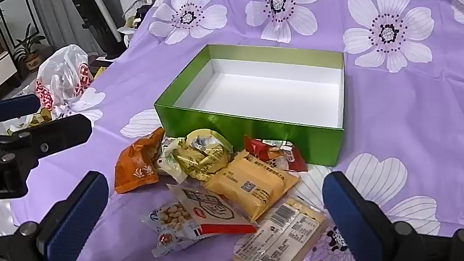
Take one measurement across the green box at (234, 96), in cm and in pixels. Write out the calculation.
Physical size ~ 29.6 cm
Opposite edges: (166, 88), (343, 110)
Size in pixels = sqrt((343 - 166)**2 + (110 - 88)**2) = 178 px
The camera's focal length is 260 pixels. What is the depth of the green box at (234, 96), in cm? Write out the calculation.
Depth = focal length * physical size / size in pixels = 260 * 29.6 / 178 = 43.2 cm
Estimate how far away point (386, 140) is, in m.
0.322
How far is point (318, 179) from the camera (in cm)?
30.4
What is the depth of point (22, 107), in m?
0.183
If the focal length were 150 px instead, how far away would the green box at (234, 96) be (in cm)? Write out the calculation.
Depth = focal length * physical size / size in pixels = 150 * 29.6 / 178 = 24.9 cm
